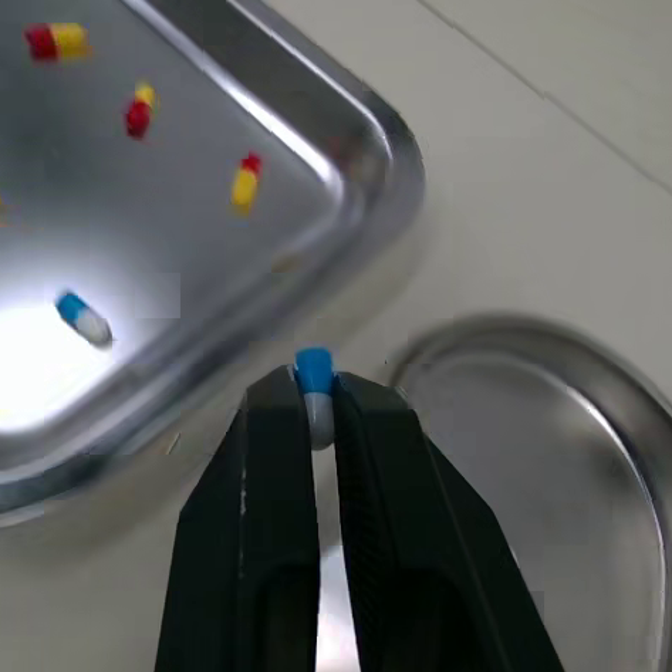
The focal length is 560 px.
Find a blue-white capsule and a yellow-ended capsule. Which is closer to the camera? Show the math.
Blue-white capsule: pixel (93, 327), depth ~ 18.6 cm
Yellow-ended capsule: pixel (70, 36), depth ~ 24.5 cm
Depths: 18.6 < 24.5
Closer to the camera: blue-white capsule
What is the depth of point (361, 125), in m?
0.21
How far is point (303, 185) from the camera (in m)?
0.23
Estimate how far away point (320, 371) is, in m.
0.10
